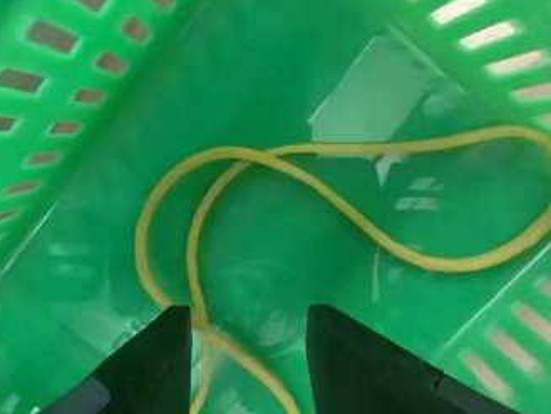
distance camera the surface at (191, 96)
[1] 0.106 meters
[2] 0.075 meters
1
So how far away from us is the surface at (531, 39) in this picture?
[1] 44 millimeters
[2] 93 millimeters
2
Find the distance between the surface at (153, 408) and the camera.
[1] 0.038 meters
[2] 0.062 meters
2
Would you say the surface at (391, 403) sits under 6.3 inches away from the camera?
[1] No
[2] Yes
2
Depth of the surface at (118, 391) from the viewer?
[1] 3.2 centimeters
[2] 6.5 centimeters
2
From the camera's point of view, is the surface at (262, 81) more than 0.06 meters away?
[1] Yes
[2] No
1
